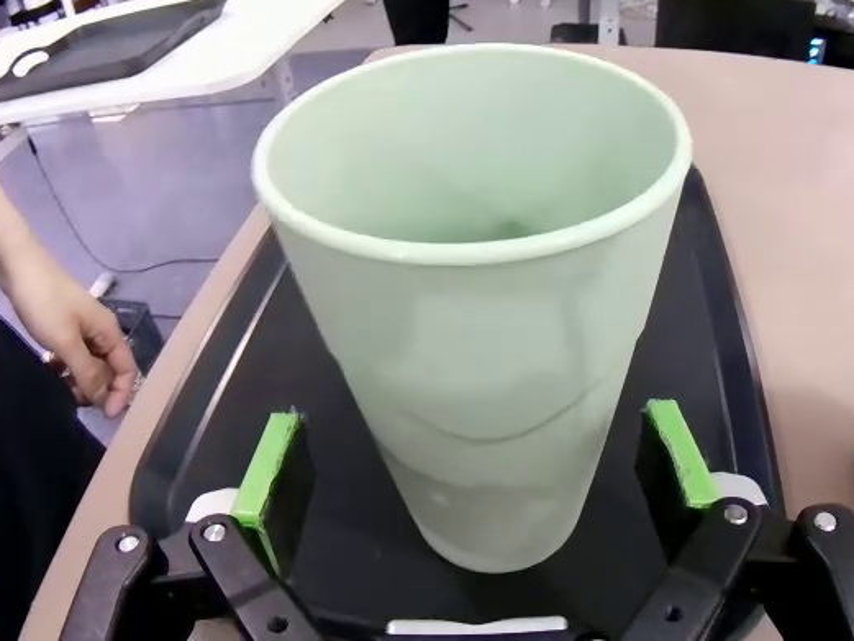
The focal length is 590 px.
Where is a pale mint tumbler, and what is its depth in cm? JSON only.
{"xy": [469, 199], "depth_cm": 16.4}
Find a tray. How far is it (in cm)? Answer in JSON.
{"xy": [112, 50], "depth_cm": 73.4}
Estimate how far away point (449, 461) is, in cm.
13.5
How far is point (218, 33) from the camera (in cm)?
76.8
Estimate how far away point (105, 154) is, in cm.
247.9
